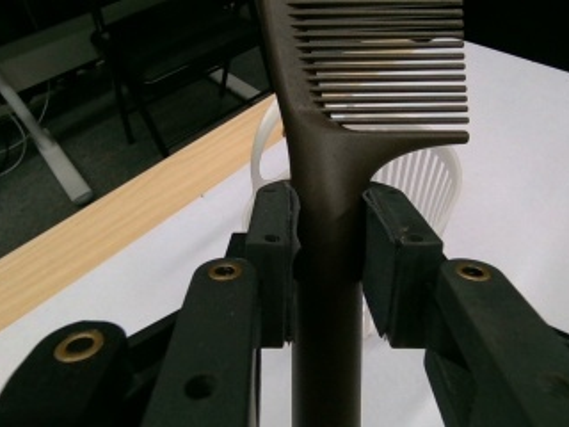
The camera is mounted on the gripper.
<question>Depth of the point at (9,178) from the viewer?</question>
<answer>1.468 metres</answer>
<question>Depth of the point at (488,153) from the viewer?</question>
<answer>0.357 metres</answer>
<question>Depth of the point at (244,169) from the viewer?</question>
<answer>0.382 metres</answer>
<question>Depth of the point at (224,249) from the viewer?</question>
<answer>0.319 metres</answer>
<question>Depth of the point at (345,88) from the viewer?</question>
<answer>0.099 metres</answer>
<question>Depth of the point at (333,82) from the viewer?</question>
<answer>0.100 metres</answer>
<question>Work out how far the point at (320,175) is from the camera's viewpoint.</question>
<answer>0.097 metres</answer>
